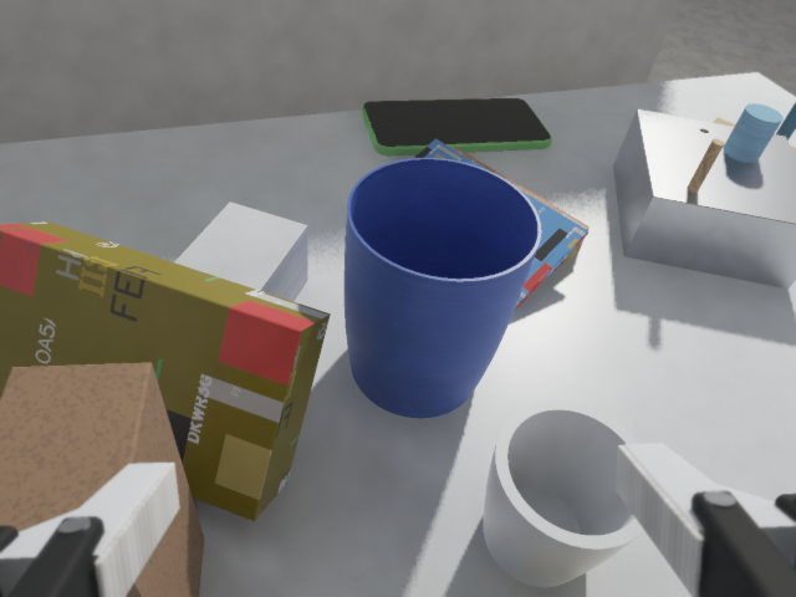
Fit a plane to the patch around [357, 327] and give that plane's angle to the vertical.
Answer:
3 deg.
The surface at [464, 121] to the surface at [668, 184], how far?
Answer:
18.2 centimeters.
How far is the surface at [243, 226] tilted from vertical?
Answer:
90 deg.
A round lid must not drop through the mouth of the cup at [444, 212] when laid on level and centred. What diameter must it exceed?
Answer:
8.1 centimeters.
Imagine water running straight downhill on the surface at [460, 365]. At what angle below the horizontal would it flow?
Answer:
87 deg.
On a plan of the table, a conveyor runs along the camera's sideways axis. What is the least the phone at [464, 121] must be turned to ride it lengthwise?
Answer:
13 deg.
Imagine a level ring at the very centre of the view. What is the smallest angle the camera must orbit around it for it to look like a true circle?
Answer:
44 deg.
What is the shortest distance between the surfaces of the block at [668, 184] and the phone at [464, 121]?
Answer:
5.4 centimeters.
